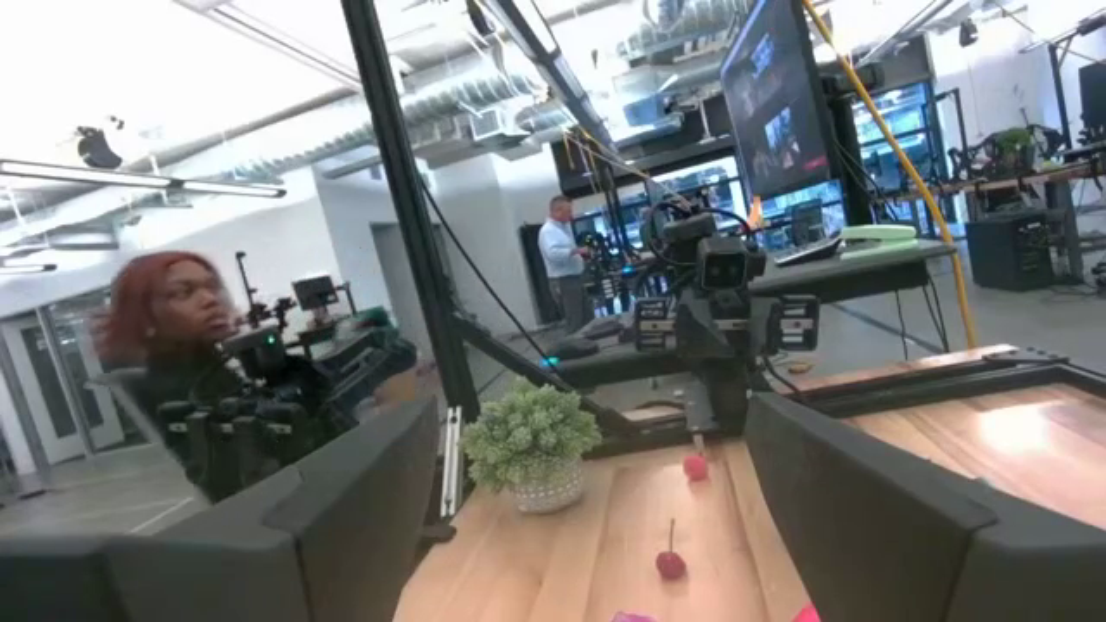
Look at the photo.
required jaw opening for the fuzzy green plant at (531,432) = 10.3 centimetres
the cherry at (669,562) / the red berry at (697,469) distance = 17.6 centimetres
less depth (the cherry at (669,562) vs the red berry at (697,469)) = the cherry
